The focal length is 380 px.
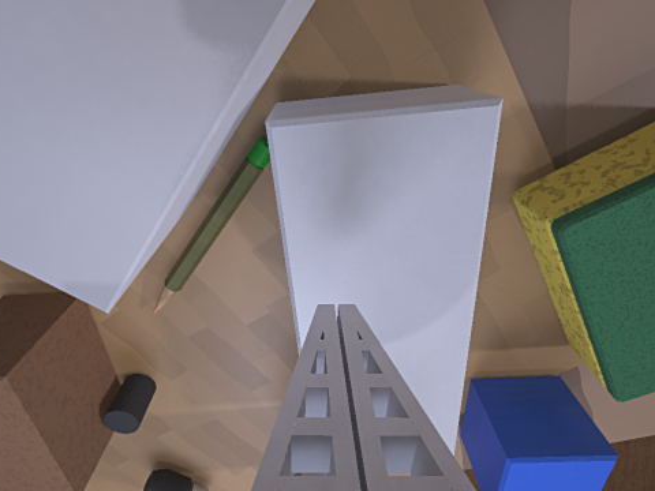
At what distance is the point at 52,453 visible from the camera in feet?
0.450

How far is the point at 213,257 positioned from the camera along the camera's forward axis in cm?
15.4

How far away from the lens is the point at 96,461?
0.537 feet

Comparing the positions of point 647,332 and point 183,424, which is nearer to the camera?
point 647,332

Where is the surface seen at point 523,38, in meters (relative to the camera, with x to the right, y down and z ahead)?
(0.061, -0.065, 0.123)

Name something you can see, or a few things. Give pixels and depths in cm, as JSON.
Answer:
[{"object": "box", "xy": [77, 124], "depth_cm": 6.6}, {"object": "pencil", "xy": [216, 218], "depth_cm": 13.8}, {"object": "block", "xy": [390, 222], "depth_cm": 10.9}, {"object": "cap", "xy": [130, 404], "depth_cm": 16.8}, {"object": "sponge", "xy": [647, 253], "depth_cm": 12.1}]

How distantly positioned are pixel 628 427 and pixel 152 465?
267 millimetres

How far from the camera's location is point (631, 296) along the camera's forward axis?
12.9 centimetres

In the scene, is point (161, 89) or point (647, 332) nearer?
point (161, 89)

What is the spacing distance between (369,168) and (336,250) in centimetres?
2.6

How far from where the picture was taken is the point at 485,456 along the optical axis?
0.176m

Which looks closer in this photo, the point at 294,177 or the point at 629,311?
the point at 294,177

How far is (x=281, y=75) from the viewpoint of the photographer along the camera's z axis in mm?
123

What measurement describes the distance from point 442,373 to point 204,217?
0.346 ft

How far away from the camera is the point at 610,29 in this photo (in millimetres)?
122

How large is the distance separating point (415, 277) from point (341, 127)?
2.00 inches

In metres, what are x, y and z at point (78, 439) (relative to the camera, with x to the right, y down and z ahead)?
(-0.103, 0.081, 0.152)

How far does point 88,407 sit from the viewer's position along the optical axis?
15.9 cm
